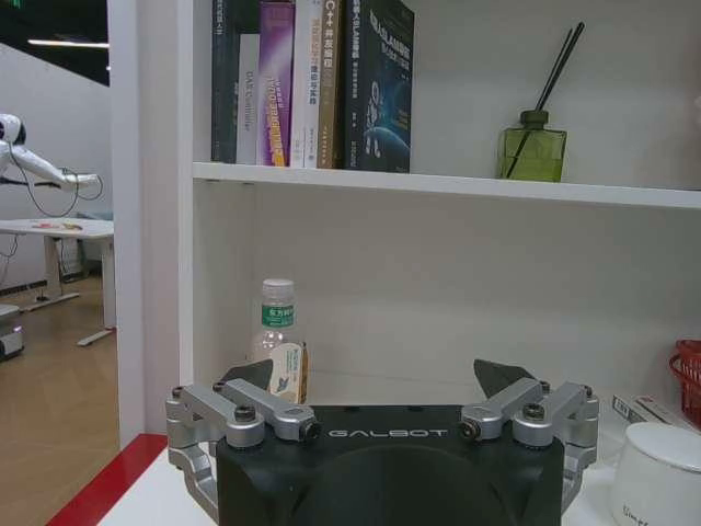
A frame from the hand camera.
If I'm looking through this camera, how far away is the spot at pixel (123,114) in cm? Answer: Close to 71.6 cm.
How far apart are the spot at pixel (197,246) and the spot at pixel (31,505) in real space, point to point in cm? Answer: Best guess: 145.3 cm.
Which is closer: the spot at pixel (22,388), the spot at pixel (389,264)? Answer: the spot at pixel (389,264)
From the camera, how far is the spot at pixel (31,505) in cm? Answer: About 138.8 cm.
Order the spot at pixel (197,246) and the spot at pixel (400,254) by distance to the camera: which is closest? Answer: Closer: the spot at pixel (197,246)
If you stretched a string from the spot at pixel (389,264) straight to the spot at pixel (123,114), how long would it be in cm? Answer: 50.9 cm or so.
